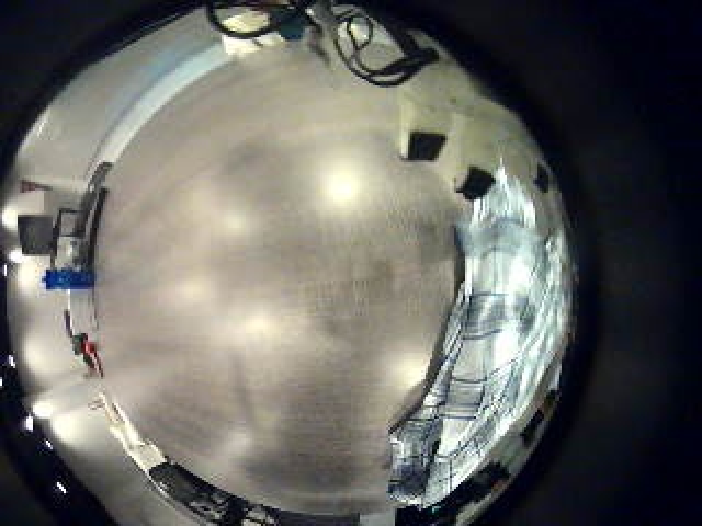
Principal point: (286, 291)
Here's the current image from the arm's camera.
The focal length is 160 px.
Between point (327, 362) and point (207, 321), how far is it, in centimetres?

roughly 13.2 cm

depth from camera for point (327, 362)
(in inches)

5.2 in from the camera.

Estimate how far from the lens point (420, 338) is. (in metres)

Point (420, 338) sits about 0.106 m away.

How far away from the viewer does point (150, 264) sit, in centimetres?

I'd estimate 20.8 cm.

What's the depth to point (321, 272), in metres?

It's about 0.130 m away.

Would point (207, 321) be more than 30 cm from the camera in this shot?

no

